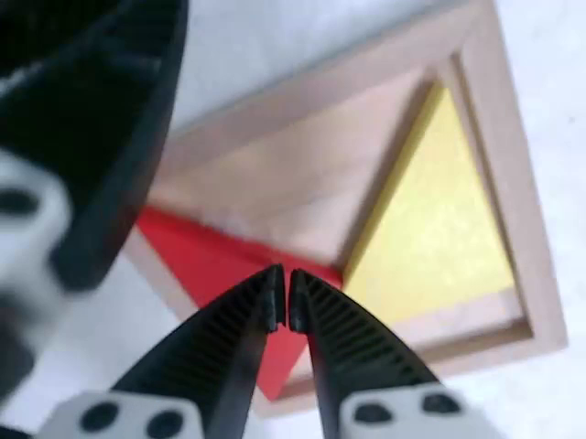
Distance, pixel x=300, y=368 to the wooden tray at x=512, y=183? Round it. Answer: It's about 11 cm.
I'd like to know which is nearer the camera: the wooden tray at x=512, y=183 or pixel x=300, y=368. Answer: The wooden tray at x=512, y=183.
Looking at this photo, what's the depth of pixel x=297, y=94? Round it. Answer: Approximately 11 cm.
Find the depth of pixel x=156, y=70. Round it. Answer: Roughly 7 cm.
Estimate the distance from the camera to pixel x=98, y=356. Round it. Answer: 17 cm.
Pixel x=156, y=70 to pixel x=98, y=356, how far? Round it. Answer: It comes to 15 cm.
Tell me the distance between pixel x=330, y=110 and pixel x=403, y=186. Round it. Answer: approx 3 cm
